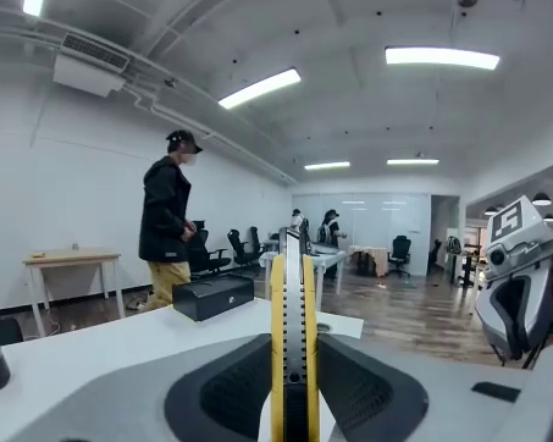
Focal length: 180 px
[request] From the camera's viewpoint, is the point at 401,178 closer in than the knife located at 296,336?
[reply] no
[request] Kindly provide the distance between the point at 401,178 and the knife located at 296,336.
[reply] 5.30m
[request] Say whether the point at 252,127 is located less than 1.5m from the camera that shot this.
[reply] no
